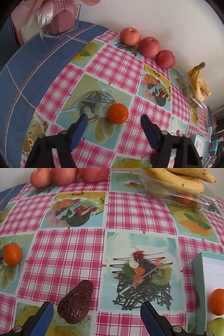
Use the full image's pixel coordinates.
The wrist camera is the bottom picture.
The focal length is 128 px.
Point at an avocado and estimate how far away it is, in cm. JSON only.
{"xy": [76, 303], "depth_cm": 12.9}
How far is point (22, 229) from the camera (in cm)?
21.6
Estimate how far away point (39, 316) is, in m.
0.084
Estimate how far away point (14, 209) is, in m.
0.253
